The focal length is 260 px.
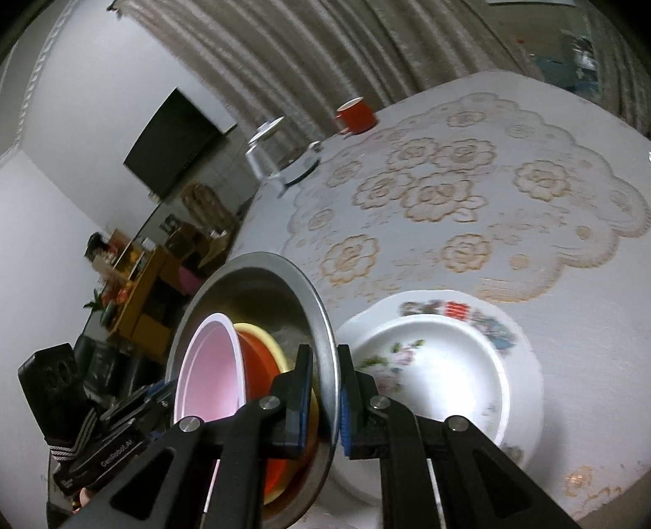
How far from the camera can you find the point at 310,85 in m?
1.454

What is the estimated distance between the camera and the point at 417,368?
19.0 cm

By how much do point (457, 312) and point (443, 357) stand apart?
37 mm

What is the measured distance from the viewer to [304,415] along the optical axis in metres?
0.070

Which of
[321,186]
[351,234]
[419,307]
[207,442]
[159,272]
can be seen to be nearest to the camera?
[207,442]

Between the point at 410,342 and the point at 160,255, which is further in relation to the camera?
the point at 160,255

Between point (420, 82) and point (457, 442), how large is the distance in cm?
198.4

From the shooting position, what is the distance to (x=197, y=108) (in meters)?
1.580

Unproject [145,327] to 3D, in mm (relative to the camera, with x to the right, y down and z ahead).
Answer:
(-1845, 609, 2113)

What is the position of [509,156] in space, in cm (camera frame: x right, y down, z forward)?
(27.4, -16.7, 28.9)

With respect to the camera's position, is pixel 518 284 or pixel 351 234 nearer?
pixel 518 284

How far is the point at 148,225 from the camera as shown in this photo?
7.848 ft

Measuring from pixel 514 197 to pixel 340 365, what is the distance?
303 mm

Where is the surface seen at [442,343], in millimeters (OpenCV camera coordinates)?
(94, 62, 185)

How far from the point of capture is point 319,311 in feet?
0.348

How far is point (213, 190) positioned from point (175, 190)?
1.360 ft

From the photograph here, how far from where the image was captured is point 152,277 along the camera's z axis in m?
2.391

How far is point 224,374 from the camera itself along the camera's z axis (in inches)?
6.22

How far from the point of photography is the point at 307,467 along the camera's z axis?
76 millimetres

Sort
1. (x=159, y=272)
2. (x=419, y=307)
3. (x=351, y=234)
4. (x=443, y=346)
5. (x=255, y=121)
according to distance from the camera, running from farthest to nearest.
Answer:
(x=159, y=272)
(x=255, y=121)
(x=351, y=234)
(x=419, y=307)
(x=443, y=346)

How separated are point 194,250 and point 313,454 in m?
2.700

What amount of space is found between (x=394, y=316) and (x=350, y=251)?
0.540 ft

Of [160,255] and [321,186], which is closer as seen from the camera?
[321,186]
